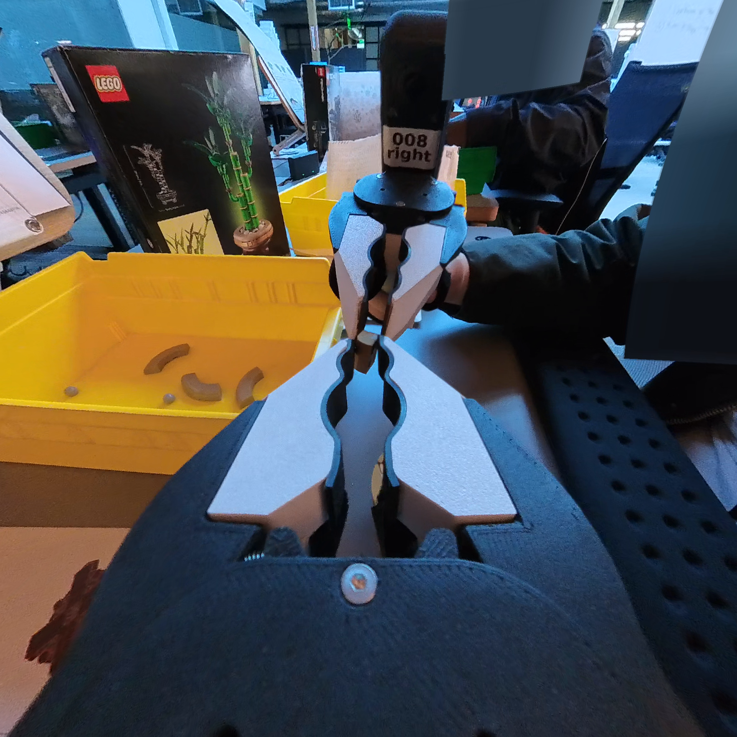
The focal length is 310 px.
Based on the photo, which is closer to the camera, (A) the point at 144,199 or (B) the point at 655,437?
(B) the point at 655,437

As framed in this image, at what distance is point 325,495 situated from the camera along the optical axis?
7.1cm

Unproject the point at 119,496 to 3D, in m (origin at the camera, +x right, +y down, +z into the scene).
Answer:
(-0.195, 0.100, 0.241)

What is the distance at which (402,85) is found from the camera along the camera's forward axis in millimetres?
183

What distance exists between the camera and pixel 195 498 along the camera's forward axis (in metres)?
0.068

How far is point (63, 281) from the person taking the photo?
0.324m

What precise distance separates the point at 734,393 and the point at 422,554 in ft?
1.215

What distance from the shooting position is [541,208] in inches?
35.50

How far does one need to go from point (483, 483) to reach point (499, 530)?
11 mm

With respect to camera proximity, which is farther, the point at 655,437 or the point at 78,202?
the point at 78,202

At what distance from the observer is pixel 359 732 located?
0.037 m

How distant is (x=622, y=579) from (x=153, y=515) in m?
0.248

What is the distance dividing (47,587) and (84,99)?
39.8 centimetres

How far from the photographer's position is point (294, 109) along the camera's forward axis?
1084mm

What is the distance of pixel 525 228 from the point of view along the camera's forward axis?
978mm

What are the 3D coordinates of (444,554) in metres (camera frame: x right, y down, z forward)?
(0.014, 0.034, 0.057)

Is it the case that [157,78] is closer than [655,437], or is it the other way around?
[655,437]
